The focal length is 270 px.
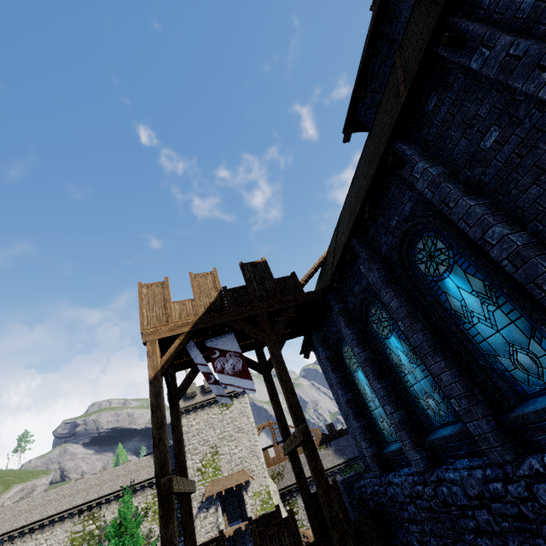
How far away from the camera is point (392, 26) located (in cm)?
918

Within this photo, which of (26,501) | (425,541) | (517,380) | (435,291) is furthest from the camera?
(26,501)

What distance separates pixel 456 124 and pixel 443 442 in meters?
7.20

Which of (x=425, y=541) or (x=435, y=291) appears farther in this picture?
(x=425, y=541)

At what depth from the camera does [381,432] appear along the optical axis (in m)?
9.84

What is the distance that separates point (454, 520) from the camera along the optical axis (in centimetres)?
642

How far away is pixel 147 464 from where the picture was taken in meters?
36.2

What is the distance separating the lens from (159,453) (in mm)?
7145

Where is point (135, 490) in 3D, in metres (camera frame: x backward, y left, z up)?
(-34.75, 17.54, -27.75)

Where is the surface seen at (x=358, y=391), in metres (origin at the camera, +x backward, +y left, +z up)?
(-10.79, -3.39, -4.67)

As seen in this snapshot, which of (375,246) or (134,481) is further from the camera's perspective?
(134,481)

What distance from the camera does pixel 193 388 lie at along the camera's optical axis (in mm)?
39250

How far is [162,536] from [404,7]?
1605cm

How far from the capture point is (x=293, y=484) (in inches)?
1396

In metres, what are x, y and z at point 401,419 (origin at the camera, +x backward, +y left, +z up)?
(-8.04, -3.78, -4.31)

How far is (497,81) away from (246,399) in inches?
1663

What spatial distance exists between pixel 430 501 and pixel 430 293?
5.51 meters

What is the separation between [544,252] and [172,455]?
44976 millimetres

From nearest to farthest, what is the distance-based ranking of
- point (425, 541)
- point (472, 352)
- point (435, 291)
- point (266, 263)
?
point (472, 352), point (435, 291), point (425, 541), point (266, 263)

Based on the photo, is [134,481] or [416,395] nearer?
[416,395]

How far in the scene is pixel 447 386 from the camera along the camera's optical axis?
594 centimetres

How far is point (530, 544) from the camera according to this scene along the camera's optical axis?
4.68 m

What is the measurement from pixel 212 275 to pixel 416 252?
7395mm
